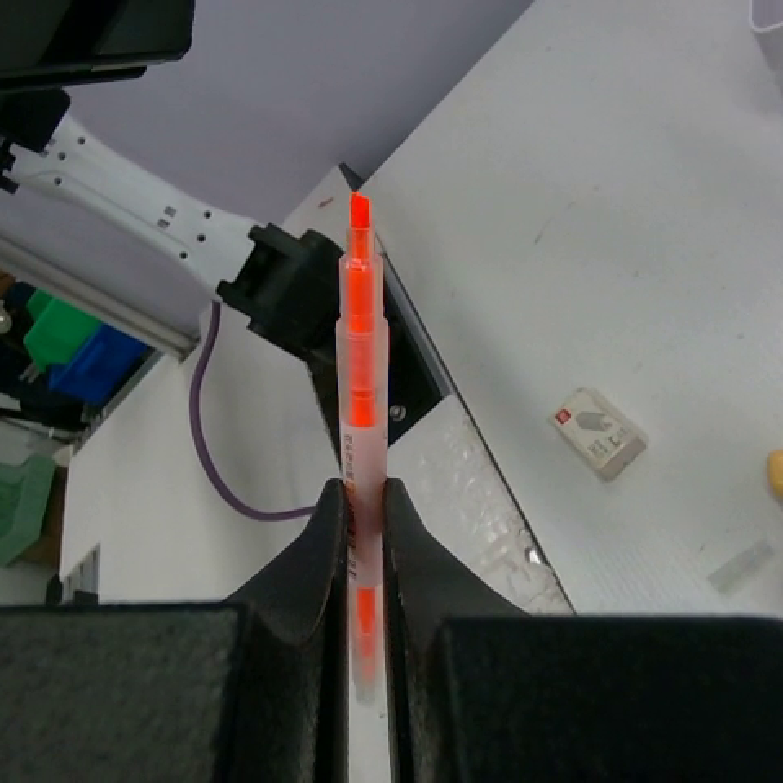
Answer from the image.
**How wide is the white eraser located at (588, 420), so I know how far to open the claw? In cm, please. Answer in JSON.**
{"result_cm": 3.3}

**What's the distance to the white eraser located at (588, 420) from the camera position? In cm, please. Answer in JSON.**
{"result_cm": 38.5}

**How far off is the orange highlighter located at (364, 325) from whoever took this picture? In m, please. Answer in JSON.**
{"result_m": 0.117}

